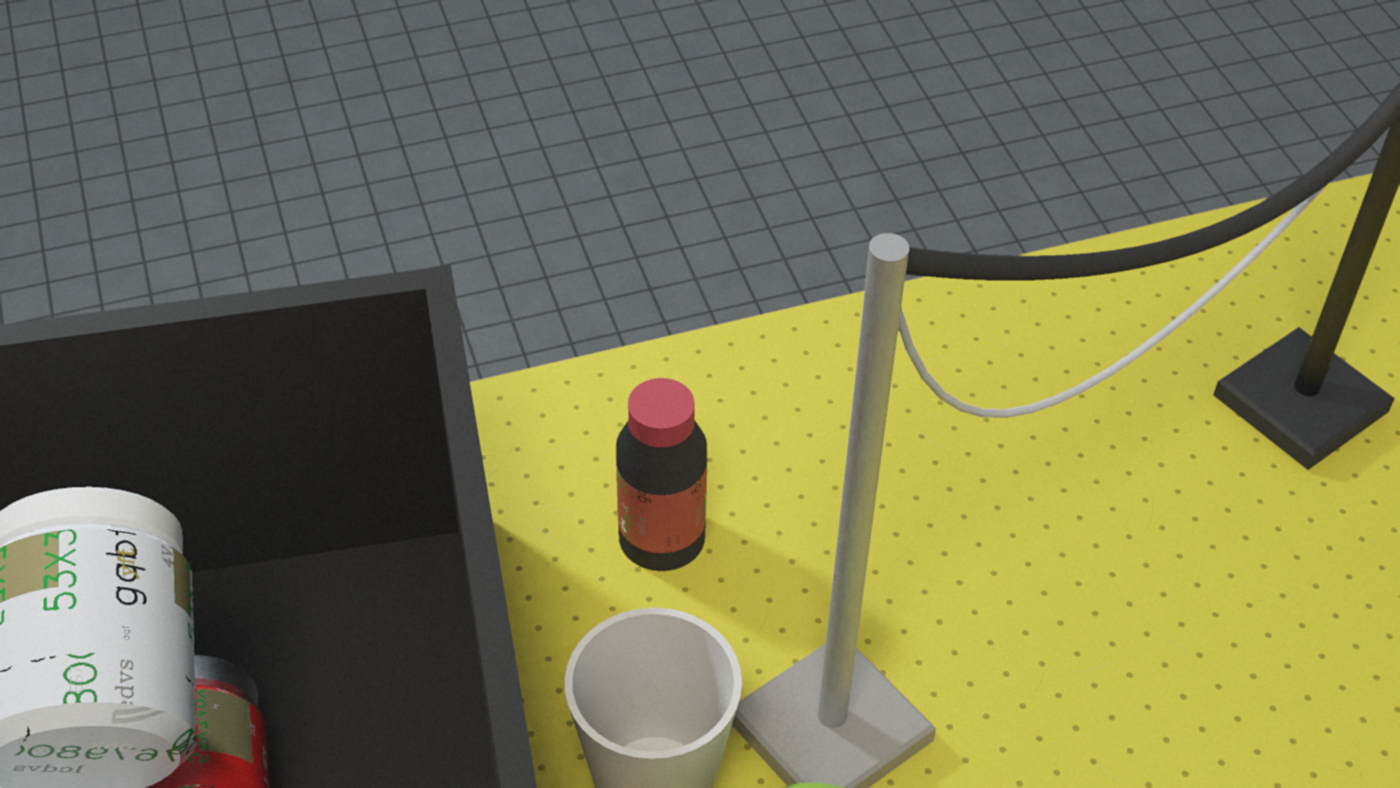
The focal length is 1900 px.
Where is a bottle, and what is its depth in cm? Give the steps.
Position in the image: (661, 477)
Endpoints: (616, 475), (706, 475)
Size in the image = 706 − 616 = 90 px
Physical size ≈ 4.1 cm
Distance from the camera = focal length × physical size ÷ size in the image = 1900 × 4.1 ÷ 90 = 86.6 cm
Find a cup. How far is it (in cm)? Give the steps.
Position in the image: (653, 699)
Endpoints: (567, 698), (738, 698)
Size in the image = 738 − 567 = 171 px
Physical size ≈ 7.0 cm
Distance from the camera = focal length × physical size ÷ size in the image = 1900 × 7.0 ÷ 171 = 77.8 cm
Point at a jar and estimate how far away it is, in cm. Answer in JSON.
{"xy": [94, 642], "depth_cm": 66.1}
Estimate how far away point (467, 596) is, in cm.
89.0
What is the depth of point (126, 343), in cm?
77.9
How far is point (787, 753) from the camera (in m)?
0.82
